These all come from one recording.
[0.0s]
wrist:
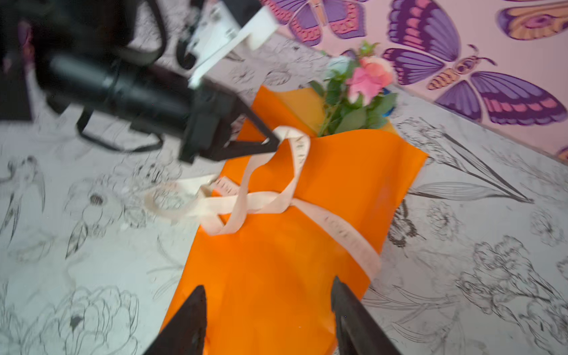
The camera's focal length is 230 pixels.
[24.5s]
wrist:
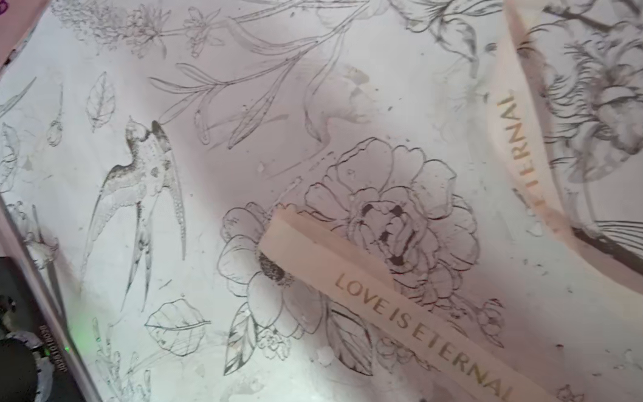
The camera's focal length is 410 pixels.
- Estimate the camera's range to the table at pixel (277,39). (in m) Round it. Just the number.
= 0.30
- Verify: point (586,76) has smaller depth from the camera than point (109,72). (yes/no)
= yes
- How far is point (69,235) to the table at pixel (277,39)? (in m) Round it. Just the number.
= 0.24
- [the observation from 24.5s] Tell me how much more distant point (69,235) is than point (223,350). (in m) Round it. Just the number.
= 0.05
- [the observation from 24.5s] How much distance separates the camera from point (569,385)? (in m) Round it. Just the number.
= 0.23
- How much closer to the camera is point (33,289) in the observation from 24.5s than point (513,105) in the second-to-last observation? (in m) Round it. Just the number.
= 0.13
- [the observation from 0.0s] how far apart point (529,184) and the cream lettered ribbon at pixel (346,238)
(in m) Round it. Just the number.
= 0.42
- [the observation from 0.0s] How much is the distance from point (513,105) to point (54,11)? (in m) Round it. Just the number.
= 0.69
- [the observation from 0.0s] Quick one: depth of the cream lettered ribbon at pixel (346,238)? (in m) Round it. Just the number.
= 0.27
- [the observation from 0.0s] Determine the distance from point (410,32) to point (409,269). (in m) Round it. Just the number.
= 0.43
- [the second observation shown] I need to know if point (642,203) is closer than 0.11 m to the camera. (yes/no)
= no
